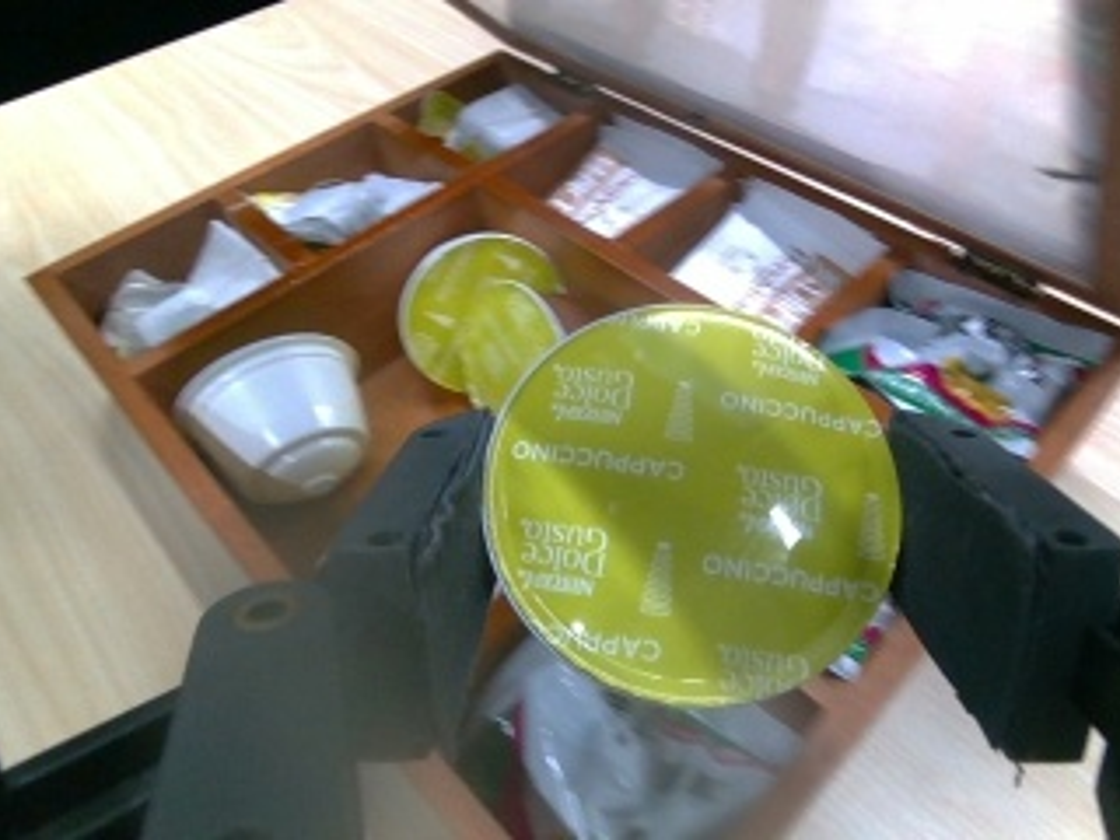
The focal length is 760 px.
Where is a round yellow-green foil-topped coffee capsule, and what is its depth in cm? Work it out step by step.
Pixel: (691, 491)
Edges: (544, 358), (838, 653)
Apparent size = sqrt((838 - 544)^2 + (653 - 358)^2) = 416 px
Real size: about 4.7 cm
Distance from the camera = focal length * real size / apparent size = 760 * 4.7 / 416 = 8.6 cm
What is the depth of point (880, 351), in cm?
20.2
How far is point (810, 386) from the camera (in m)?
0.090
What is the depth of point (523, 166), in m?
0.266
